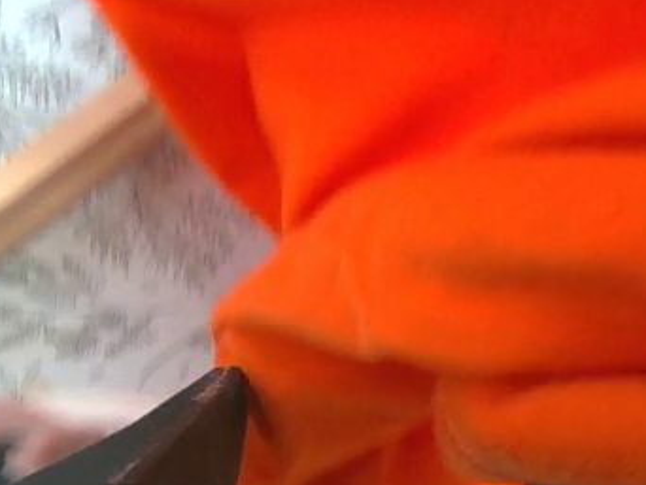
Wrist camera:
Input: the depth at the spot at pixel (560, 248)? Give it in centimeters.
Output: 7.7 cm, roughly.
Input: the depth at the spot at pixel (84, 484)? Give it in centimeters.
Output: 8.8 cm, roughly.
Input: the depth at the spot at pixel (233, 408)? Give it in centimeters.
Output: 13.3 cm, roughly.
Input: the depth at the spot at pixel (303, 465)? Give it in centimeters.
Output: 15.1 cm, roughly.
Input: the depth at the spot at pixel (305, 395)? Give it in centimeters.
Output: 13.4 cm, roughly.
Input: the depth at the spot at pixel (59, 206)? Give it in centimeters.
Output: 27.4 cm, roughly.
